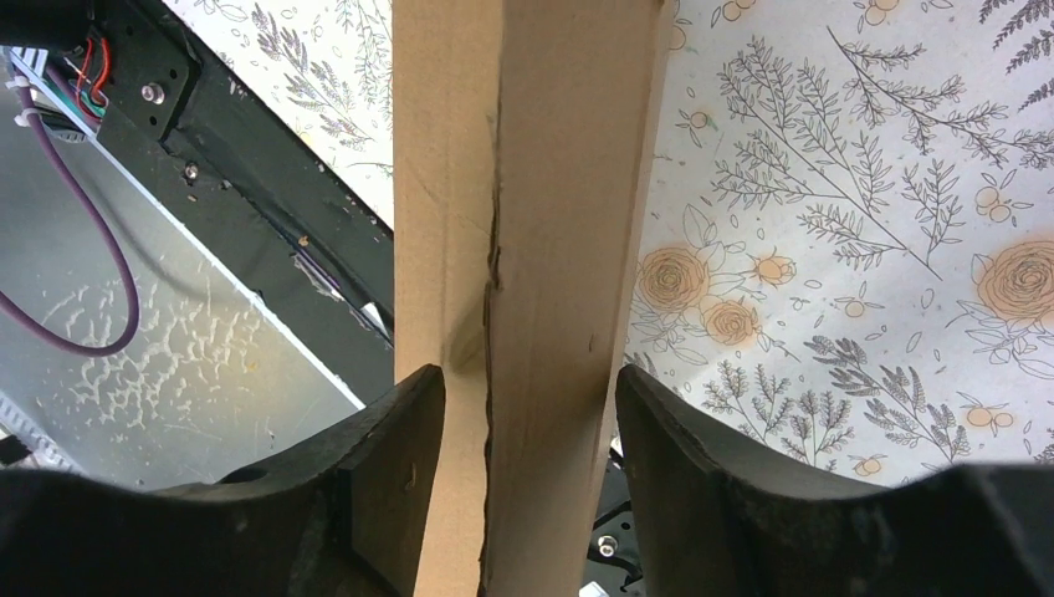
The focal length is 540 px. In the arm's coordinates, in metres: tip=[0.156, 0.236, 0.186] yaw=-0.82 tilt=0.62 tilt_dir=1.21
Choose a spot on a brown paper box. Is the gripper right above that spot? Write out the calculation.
Brown paper box: at (528, 77)
Spot straight below the gripper: (626, 239)
Error right in the picture ≈ 0.004 m
Error up in the picture ≈ 0.074 m
Picture right, in the arm's axes = (cos(yaw), sin(yaw)) = (cos(-0.82), sin(-0.82)) = (0.682, -0.731)
Picture up, in the arm's axes = (-sin(yaw), cos(yaw)) = (0.731, 0.682)
Move = error right × picture right + error up × picture up = 0.004 × (0.682, -0.731) + 0.074 × (0.731, 0.682) = (0.057, 0.048) m
New position = tip + move = (0.156, 0.236) + (0.057, 0.048) = (0.213, 0.284) m
Distance to move = √(0.057² + 0.048²) = 0.075 m
Lined up (within 0.02 m)? 0.075 ≥ 0.02, so no
